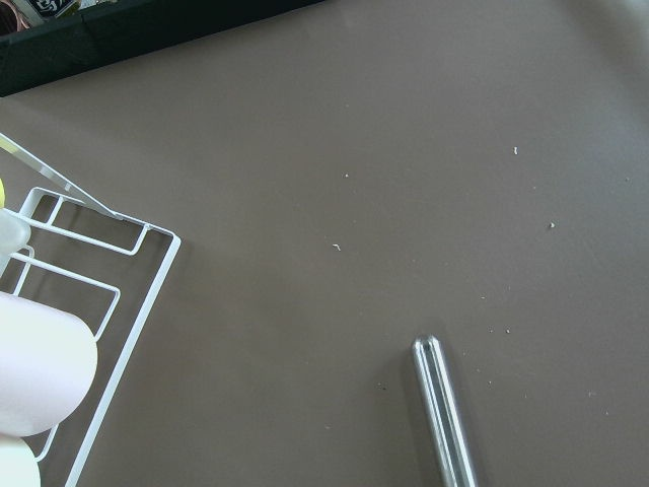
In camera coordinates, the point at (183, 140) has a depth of 41.5 centimetres.
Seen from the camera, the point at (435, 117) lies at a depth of 41.6 centimetres.
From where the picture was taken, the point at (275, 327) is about 37.0 centimetres away.
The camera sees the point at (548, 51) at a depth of 43.2 centimetres.
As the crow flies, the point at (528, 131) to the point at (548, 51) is 8.6 centimetres.
